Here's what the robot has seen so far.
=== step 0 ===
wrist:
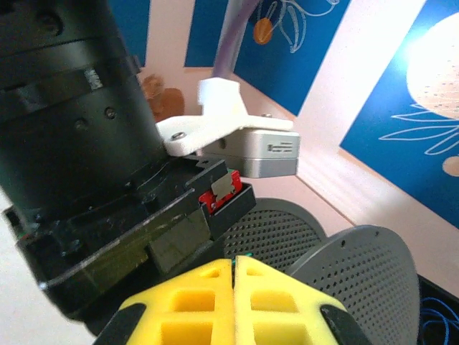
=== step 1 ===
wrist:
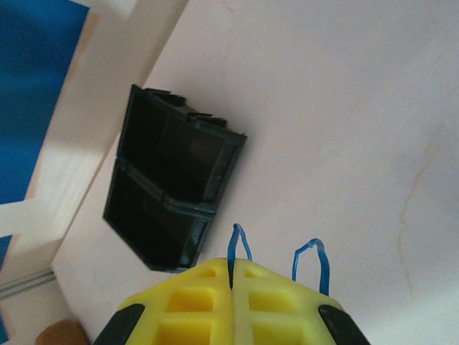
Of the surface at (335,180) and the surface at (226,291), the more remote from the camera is the surface at (335,180).
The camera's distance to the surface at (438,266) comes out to 278 millimeters.
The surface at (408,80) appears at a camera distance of 276 millimeters.
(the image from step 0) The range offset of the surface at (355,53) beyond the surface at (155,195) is 459 millimeters.
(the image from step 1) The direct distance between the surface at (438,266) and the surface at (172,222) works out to 377 millimeters.
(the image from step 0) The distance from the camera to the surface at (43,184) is 77 millimeters.
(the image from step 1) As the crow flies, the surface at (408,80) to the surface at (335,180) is 125 millimeters.
